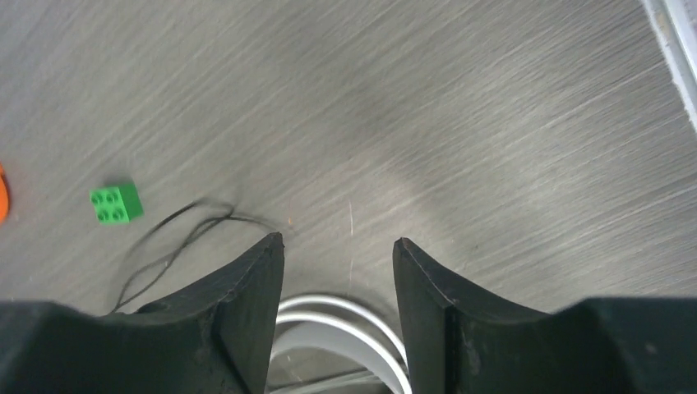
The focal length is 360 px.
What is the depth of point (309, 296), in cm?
31.8
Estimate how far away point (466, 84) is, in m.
0.25
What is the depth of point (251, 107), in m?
0.28
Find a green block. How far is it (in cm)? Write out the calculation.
Position in the image: (114, 200)
Endpoints: (113, 186), (120, 222)
Apparent size = sqrt((120 - 113)^2 + (222 - 186)^2) = 37 px
Real size: about 3.2 cm
Distance = focal length * real size / apparent size = 360 * 3.2 / 37 = 31.1 cm
